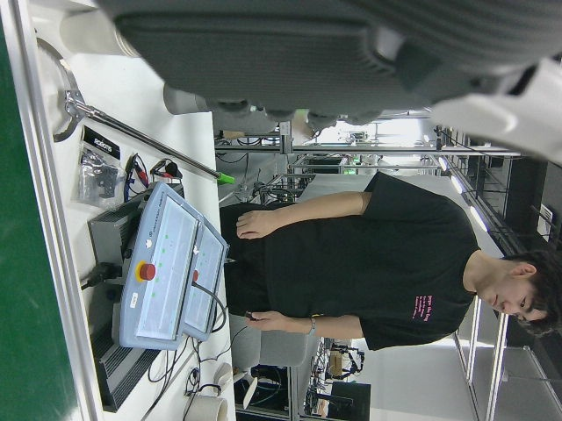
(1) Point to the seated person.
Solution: No seated person visible.
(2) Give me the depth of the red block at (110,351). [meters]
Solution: No red block visible.
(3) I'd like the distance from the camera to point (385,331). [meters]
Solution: 1.242
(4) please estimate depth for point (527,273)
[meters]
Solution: 1.063
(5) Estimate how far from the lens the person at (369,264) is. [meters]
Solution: 1.176
